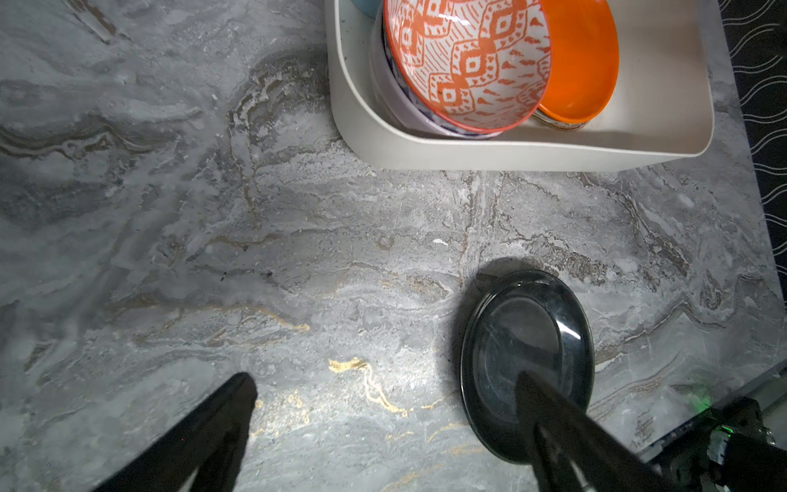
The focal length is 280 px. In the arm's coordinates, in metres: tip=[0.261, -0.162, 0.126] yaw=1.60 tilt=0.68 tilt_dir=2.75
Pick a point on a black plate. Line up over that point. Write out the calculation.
Black plate: at (528, 340)
Where the gripper would land: (334, 327)
Error right in the picture: about 0.179 m
Error up in the picture: about -0.021 m
Picture right, in the arm's axes = (cos(yaw), sin(yaw)) = (cos(1.60), sin(1.60)) = (-0.029, 1.000)
Picture up, in the arm's axes = (-sin(yaw), cos(yaw)) = (-1.000, -0.029)
Move = error right * picture right + error up * picture up = 0.179 * (-0.029, 1.000) + (-0.021) * (-1.000, -0.029) = (0.016, 0.180) m
Target = tip + move = (0.261, -0.162) + (0.016, 0.180) = (0.277, 0.018) m
Length of the move = sqrt(0.016^2 + 0.180^2) = 0.181 m
Already lined up (within 0.02 m)? 0.181 >= 0.02, so no
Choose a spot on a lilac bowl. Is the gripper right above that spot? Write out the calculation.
Lilac bowl: at (396, 105)
Where the gripper would land: (334, 327)
Error right in the picture: about 0.026 m
Error up in the picture: about 0.134 m
Picture right, in the arm's axes = (cos(yaw), sin(yaw)) = (cos(1.60), sin(1.60)) = (-0.029, 1.000)
Picture up, in the arm's axes = (-sin(yaw), cos(yaw)) = (-1.000, -0.029)
Move = error right * picture right + error up * picture up = 0.026 * (-0.029, 1.000) + 0.134 * (-1.000, -0.029) = (-0.135, 0.022) m
Target = tip + move = (0.261, -0.162) + (-0.135, 0.022) = (0.126, -0.140) m
Length of the move = sqrt((-0.135)^2 + 0.022^2) = 0.137 m
Lined up (within 0.02 m)? 0.137 >= 0.02, so no
